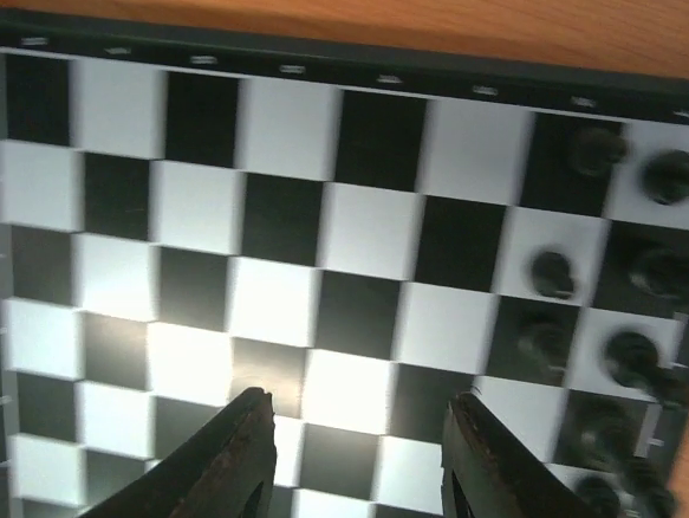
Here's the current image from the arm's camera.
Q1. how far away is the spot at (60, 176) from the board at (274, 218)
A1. 3.3 inches.

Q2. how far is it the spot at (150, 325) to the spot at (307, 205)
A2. 3.2 inches.

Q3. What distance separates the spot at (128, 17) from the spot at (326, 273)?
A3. 4.9 inches.

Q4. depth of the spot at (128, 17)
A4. 6.9 inches.

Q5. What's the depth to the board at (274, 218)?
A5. 6.7 inches.

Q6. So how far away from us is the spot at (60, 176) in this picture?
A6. 7.0 inches.

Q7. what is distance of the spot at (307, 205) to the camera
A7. 6.5 inches.

